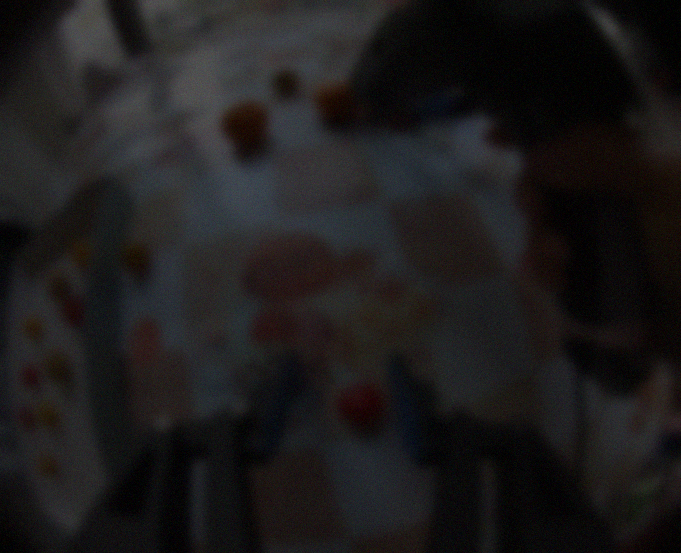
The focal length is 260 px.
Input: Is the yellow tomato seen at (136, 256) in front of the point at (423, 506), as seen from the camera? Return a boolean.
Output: False
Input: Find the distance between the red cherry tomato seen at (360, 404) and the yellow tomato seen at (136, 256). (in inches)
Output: 6.2
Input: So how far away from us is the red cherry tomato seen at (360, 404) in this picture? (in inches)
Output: 4.1
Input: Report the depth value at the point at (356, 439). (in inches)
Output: 4.5
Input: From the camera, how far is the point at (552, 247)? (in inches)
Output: 2.7
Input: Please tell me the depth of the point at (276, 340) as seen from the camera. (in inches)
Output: 5.1
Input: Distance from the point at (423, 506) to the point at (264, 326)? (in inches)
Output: 5.2
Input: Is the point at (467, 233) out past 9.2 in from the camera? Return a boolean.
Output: False
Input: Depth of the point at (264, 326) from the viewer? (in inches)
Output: 5.2
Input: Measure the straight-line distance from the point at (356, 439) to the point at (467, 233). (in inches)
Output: 5.3
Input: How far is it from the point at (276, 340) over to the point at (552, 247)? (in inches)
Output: 5.0
